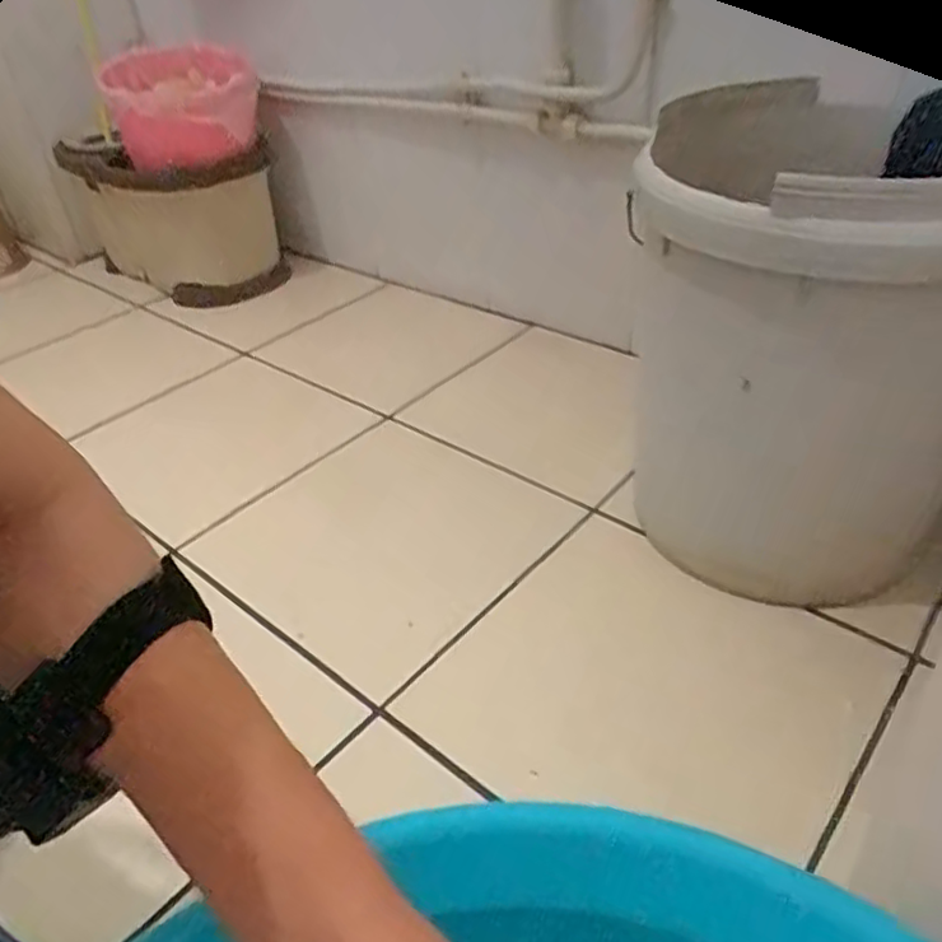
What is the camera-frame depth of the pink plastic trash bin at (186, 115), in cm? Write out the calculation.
Edge pixels: (97, 86), (258, 86)
Actual size across the view ≈ 26.5 cm
Size in the image = 258 - 97 = 161 px
Focal length ≈ 750 px
Depth = focal length × actual size / size in the image = 750 × 26.5 / 161 = 123.4 cm
